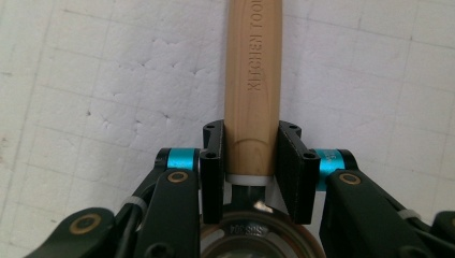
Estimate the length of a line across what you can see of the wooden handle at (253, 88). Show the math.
Physical span ≈ 1.9 cm
Endpoints: (225, 87), (279, 89)
Span in the image = sqrt((279 - 225)^2 + (89 - 87)^2) = 54 px
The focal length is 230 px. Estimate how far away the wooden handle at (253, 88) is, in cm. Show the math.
Distance from the camera = focal length * physical span / span in the image = 230 * 1.9 / 54 = 8.1 cm
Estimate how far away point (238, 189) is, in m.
0.082
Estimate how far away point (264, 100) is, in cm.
8.2
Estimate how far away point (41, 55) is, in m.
0.116
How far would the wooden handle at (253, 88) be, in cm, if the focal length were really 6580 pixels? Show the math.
Distance from the camera = focal length * physical span / span in the image = 6580 * 1.9 / 54 = 231.5 cm
